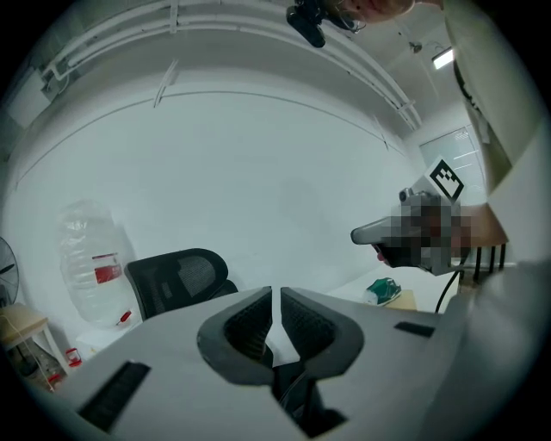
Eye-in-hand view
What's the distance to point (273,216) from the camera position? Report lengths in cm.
67.8
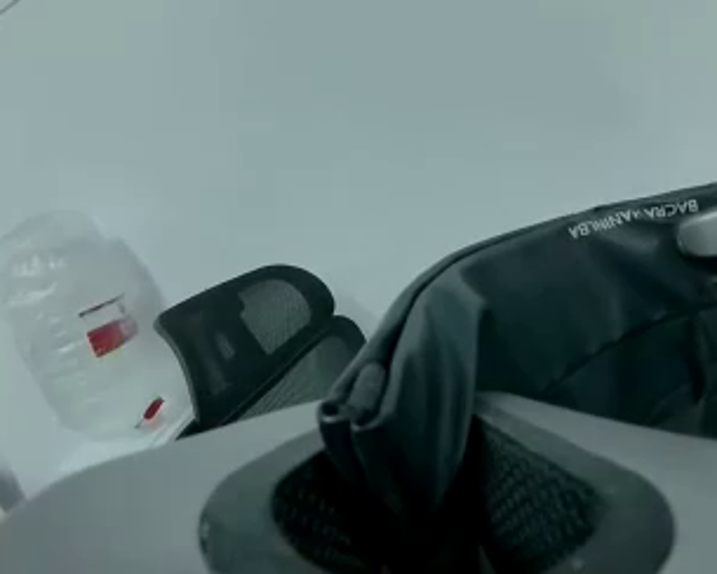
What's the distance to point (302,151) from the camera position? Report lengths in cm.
77.4
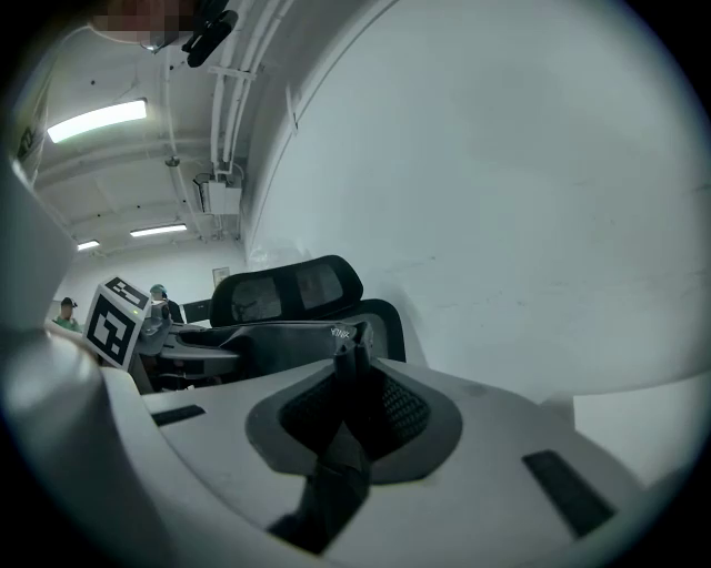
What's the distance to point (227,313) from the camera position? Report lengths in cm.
32.4
